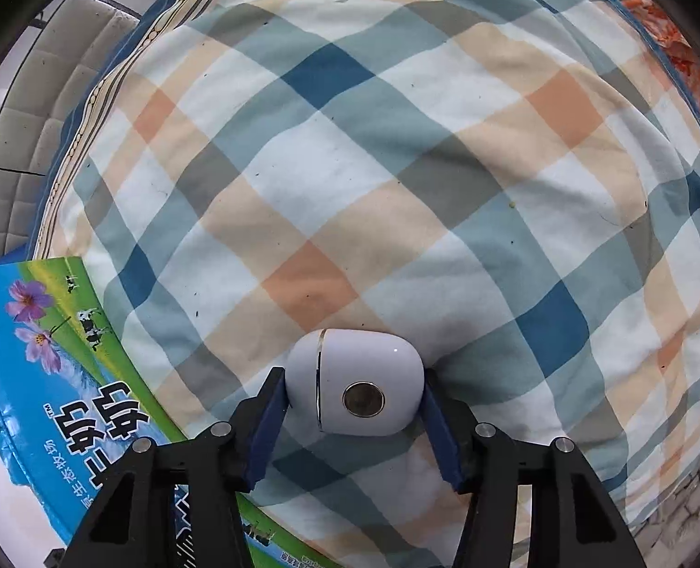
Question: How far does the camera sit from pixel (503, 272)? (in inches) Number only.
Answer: 4.0

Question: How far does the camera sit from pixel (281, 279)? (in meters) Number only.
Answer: 0.121

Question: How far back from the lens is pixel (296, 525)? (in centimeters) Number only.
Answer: 14.0

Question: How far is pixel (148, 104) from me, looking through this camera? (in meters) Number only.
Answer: 0.121

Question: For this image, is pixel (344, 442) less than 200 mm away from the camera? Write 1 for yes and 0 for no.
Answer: 1

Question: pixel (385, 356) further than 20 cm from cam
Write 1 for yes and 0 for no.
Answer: 0

